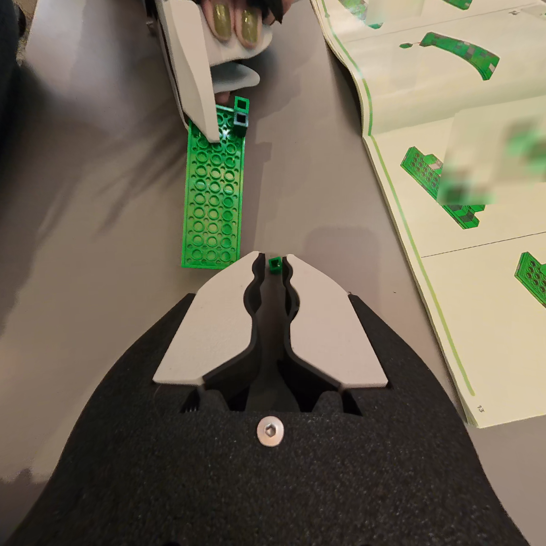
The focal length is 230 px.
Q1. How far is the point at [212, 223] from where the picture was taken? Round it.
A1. 13 cm

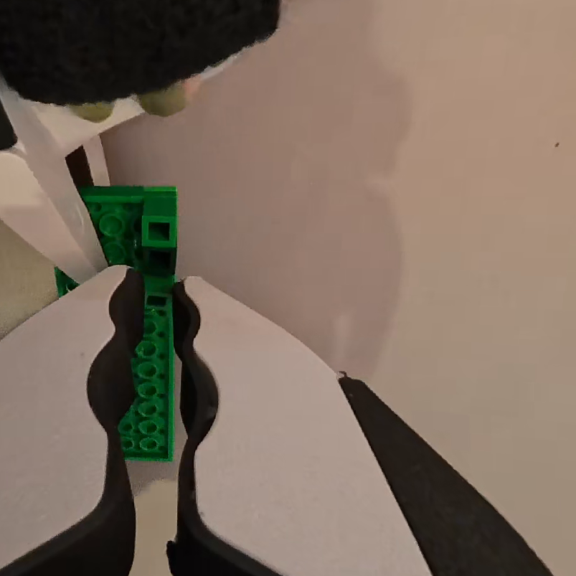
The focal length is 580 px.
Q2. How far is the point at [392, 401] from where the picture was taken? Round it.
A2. 20 cm

